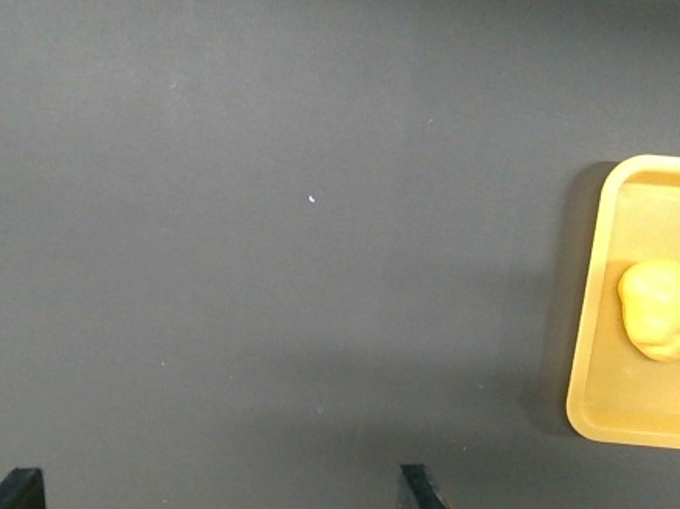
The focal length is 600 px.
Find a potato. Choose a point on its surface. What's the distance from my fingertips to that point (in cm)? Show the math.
Where the fingertips would meet: pixel (223, 505), depth ≈ 16.4 cm
Potato: pixel (663, 309), depth ≈ 52.7 cm
Forward = object depth − fingertip depth = 52.7 − 16.4 = 36.3 cm
Right of the fingertips ≈ 36.6 cm
Down from the fingertips ≈ -3.5 cm
Distance = √(forward² + right² + down²) = √(36.3² + 36.6² + (-3.5)²) = 51.7 cm
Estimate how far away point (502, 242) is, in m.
0.561
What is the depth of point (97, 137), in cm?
56.4
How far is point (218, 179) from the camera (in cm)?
56.4
